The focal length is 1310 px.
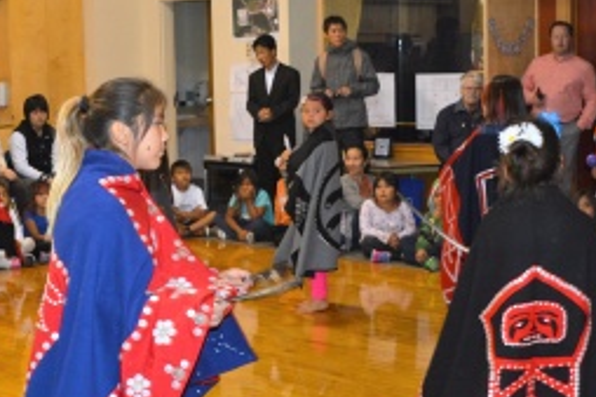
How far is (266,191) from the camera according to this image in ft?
32.5

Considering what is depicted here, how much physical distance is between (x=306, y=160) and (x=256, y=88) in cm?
303

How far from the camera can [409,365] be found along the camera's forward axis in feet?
20.0

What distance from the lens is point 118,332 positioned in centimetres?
289

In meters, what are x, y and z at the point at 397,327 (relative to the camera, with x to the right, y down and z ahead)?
(0.51, 0.67, 6.85)

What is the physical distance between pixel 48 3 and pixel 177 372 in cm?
945

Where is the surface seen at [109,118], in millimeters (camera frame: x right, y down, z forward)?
(-441, -187, 3028)

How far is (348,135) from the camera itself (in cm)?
996

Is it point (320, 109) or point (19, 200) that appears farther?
point (19, 200)

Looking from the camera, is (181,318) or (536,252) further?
(536,252)

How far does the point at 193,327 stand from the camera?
287 cm

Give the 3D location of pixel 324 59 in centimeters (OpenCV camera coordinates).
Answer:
(20, -105, 996)

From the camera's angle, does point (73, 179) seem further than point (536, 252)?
No

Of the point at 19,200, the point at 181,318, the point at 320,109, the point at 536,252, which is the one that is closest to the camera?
the point at 181,318

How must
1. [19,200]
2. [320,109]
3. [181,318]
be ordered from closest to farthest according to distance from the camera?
[181,318]
[320,109]
[19,200]

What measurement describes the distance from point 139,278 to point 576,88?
21.9 feet

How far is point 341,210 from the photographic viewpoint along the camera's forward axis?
707 cm

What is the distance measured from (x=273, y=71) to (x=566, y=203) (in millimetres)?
6186

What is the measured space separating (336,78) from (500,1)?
1.35 meters

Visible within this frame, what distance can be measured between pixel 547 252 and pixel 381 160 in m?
7.04

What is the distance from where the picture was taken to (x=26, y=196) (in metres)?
9.47

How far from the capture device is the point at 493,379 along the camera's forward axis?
3669mm

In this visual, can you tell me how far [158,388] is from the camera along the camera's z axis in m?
2.87
